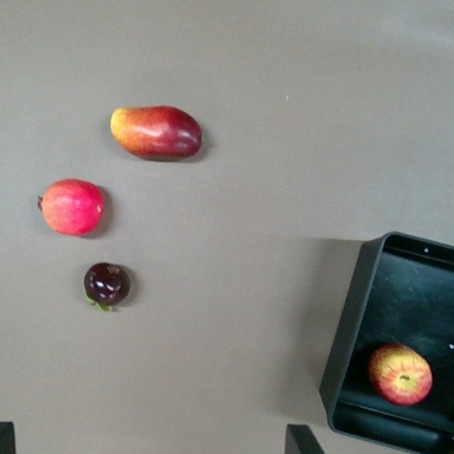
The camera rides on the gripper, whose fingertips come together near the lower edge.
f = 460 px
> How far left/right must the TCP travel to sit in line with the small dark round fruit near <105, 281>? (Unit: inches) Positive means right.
-3.4
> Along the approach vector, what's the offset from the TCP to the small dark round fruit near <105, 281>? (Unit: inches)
17.2
